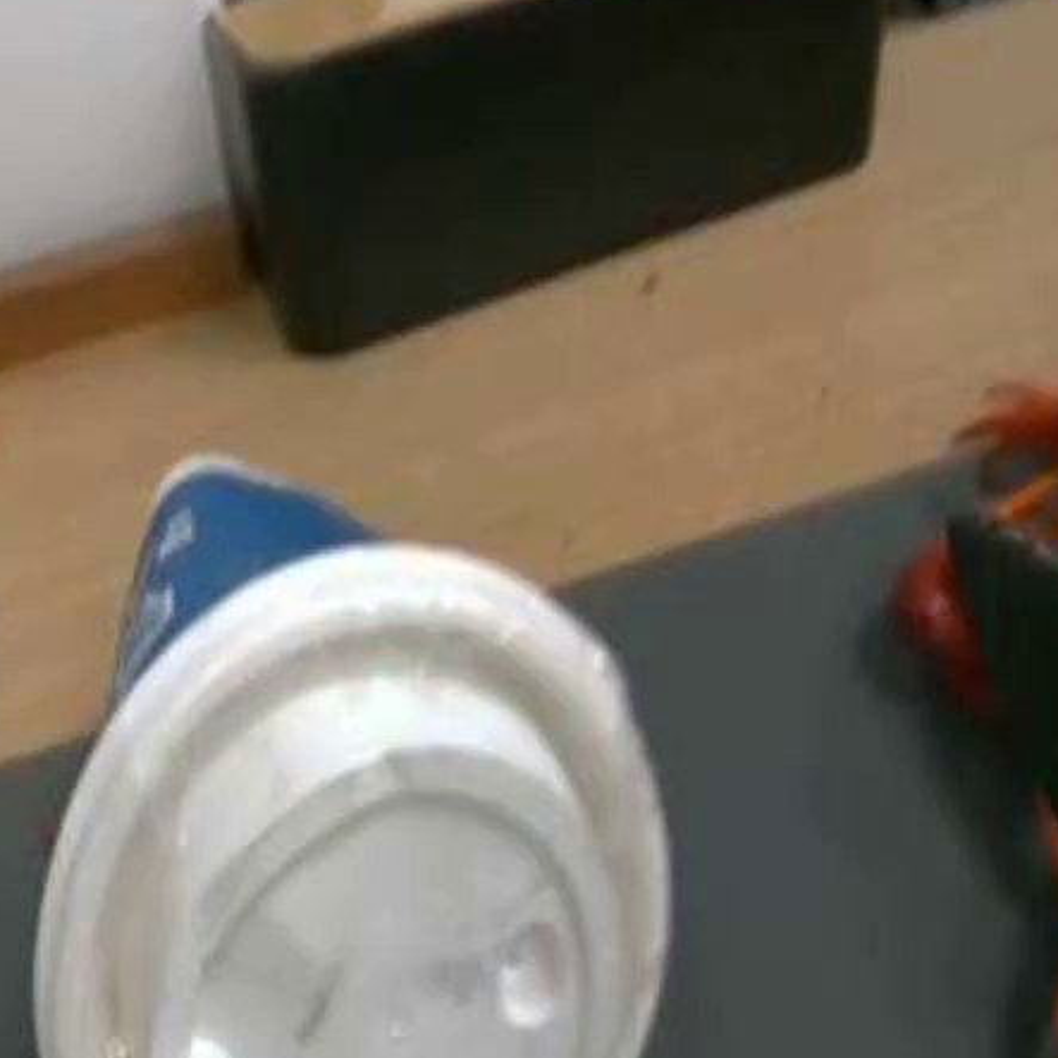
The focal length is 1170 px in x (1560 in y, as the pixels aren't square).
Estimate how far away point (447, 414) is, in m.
0.358
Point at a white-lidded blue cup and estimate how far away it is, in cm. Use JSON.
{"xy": [352, 887], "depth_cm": 14.3}
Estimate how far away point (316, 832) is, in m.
0.140
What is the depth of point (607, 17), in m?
0.373
